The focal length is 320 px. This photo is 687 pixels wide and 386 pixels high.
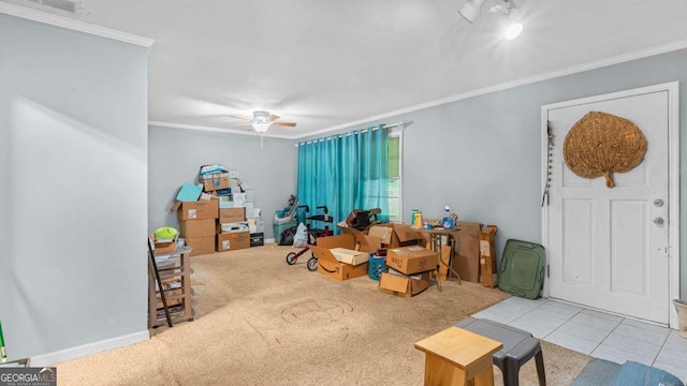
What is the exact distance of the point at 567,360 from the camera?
2242 mm

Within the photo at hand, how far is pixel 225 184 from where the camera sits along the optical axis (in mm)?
6418

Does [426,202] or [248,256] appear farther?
[248,256]

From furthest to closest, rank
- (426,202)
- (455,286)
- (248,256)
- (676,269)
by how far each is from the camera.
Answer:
1. (248,256)
2. (426,202)
3. (455,286)
4. (676,269)

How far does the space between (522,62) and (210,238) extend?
5.57 metres

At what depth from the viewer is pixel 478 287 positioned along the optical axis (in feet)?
12.5

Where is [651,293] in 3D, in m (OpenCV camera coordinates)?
(2.73, 0.89, 2.83)

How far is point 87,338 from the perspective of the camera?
234 cm

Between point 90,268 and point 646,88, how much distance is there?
4.83 meters

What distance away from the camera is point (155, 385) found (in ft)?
6.42

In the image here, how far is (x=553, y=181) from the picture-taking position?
11.2 feet

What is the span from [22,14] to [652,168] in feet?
16.5

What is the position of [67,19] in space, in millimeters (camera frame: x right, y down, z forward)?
(-1943, -1219, 2238)

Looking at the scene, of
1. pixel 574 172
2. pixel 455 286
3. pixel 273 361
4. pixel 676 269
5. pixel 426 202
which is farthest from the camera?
pixel 426 202

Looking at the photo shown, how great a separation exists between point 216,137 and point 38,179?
4420mm

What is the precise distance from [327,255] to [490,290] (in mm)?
2041

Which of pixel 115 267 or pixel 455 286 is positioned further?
pixel 455 286

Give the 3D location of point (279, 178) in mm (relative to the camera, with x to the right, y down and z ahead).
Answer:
(-1472, -334, 7340)

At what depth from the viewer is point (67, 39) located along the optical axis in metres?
2.28

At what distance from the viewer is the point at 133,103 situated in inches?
98.8

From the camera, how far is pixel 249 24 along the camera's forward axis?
2.36 meters

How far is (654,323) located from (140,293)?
14.4ft

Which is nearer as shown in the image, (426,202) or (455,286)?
(455,286)
